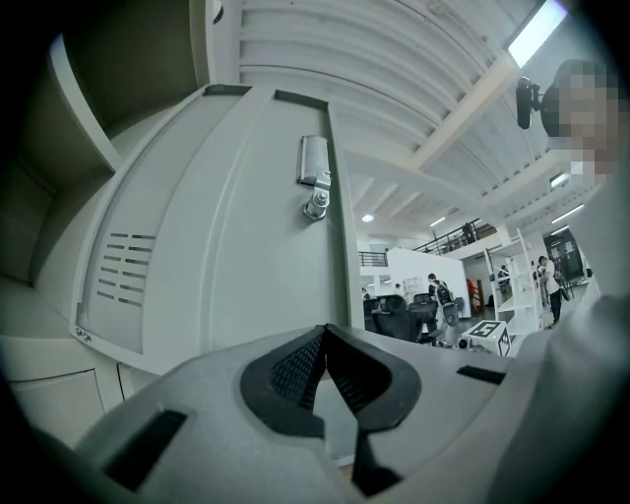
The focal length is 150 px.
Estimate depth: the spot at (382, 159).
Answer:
Its depth is about 1.257 metres.
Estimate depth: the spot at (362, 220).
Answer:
Its depth is about 5.782 metres.
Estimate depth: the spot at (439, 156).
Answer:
Its depth is about 1.120 metres.
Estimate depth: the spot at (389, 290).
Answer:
Its depth is about 6.276 metres.
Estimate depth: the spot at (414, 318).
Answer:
Its depth is about 1.124 metres.
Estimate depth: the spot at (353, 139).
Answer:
Its depth is about 1.244 metres.
